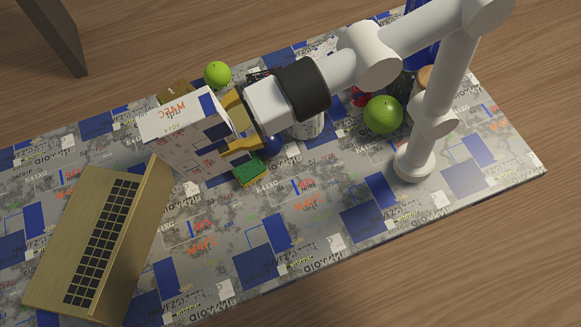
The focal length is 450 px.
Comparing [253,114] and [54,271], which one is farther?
[54,271]

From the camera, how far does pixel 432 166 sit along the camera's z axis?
90.8 centimetres

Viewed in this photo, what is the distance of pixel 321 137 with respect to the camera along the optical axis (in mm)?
996

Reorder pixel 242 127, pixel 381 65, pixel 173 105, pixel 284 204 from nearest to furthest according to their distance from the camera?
pixel 173 105 → pixel 381 65 → pixel 284 204 → pixel 242 127

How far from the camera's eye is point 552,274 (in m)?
1.69

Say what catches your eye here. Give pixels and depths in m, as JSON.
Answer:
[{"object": "box", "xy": [192, 135], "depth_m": 0.518}, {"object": "laptop", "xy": [94, 242], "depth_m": 0.902}]

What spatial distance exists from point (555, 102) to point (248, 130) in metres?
1.66

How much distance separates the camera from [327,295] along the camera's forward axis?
1.71m

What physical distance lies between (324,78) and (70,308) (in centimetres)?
65.6

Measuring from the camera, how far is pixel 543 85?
2.09m

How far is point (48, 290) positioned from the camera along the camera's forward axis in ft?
2.83

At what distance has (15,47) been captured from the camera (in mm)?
2406

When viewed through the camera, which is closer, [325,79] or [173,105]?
[173,105]

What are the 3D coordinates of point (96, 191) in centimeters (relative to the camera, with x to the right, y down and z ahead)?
(-41.1, 5.8, 95.6)

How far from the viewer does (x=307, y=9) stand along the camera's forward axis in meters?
2.40

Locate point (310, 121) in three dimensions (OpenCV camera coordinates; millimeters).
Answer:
(42, -87, 926)

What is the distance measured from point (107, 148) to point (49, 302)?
341 millimetres

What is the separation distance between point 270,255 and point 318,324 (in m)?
0.90
